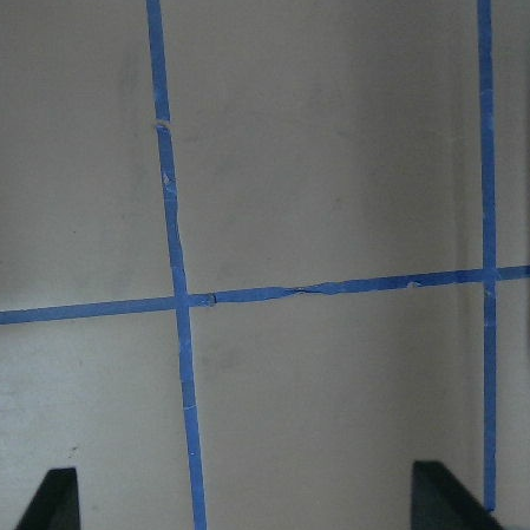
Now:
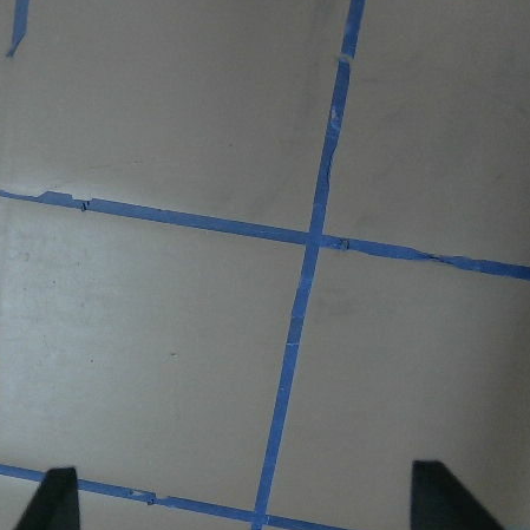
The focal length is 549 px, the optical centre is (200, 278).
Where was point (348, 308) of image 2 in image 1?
[233, 359]
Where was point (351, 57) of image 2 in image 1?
[167, 121]
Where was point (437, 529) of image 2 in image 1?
on the gripper
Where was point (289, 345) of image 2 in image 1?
[187, 409]
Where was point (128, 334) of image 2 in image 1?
[24, 441]
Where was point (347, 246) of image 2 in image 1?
[215, 300]
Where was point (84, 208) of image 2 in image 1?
out of view
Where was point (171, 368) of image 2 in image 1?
[77, 463]
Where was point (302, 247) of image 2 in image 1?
[172, 312]
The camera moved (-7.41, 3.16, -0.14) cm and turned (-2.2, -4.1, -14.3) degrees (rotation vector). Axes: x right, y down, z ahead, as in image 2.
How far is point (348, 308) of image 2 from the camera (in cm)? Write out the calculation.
In image 1: (233, 359)
Lens distortion: small
Without the rotation = (233, 359) rotated by (2.2, 4.1, 14.3) degrees = (253, 349)
Parallax in x = 253 - 348 = -95 px
Pixels from centre = 253 - 200 = 53 px
Depth = (focal length * move right - pixels from centre * move ahead) / parallax = (549 * (-7.41) - 53 * (-0.14)) / (-95) = (-4068.09 - (-7.42)) / (-95) = -4060.67 / (-95) = 42.7 cm
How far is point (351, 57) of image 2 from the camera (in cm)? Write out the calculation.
In image 1: (167, 121)
Lens distortion: small
Without the rotation = (167, 121) rotated by (2.2, 4.1, 14.3) degrees = (249, 100)
Parallax in x = 249 - 351 = -102 px
Pixels from centre = 249 - 200 = 49 px
Depth = (focal length * move right - pixels from centre * move ahead) / parallax = (549 * (-7.41) - 49 * (-0.14)) / (-102) = (-4068.09 - (-6.86)) / (-102) = -4061.23 / (-102) = 39.8 cm
